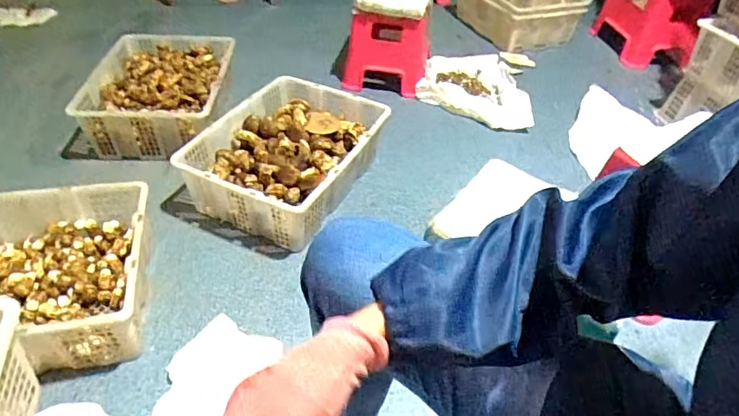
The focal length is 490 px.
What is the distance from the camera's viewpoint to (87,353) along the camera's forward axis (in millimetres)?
854

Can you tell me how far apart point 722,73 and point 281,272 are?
134.2 centimetres

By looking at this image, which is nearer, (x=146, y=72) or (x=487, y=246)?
(x=487, y=246)

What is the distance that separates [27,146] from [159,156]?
323mm

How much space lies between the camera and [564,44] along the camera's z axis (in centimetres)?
186.8

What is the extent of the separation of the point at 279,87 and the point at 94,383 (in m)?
0.802

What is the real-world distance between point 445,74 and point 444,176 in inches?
18.82

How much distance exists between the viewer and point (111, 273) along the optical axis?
0.972 m

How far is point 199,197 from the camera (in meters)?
1.149

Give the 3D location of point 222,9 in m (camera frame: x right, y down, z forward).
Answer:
(-0.614, -0.832, 2.066)

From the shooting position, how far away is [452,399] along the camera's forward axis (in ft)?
1.480

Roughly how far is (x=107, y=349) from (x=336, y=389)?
70.1 cm

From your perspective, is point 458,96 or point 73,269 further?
point 458,96

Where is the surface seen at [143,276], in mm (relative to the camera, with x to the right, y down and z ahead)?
(-453, 137, 991)

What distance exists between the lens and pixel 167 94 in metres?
1.319

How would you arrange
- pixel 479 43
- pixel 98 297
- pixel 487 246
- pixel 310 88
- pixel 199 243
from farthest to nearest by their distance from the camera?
pixel 479 43, pixel 310 88, pixel 199 243, pixel 98 297, pixel 487 246

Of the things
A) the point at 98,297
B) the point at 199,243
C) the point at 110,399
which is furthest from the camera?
the point at 199,243

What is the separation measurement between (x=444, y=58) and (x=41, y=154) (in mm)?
1231

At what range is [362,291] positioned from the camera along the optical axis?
0.447 metres

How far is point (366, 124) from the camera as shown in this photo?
4.303 ft

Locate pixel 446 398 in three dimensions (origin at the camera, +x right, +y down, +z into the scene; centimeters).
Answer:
(7.1, 17.6, 45.7)

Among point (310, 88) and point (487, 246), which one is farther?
point (310, 88)

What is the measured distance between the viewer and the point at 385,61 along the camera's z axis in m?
1.808
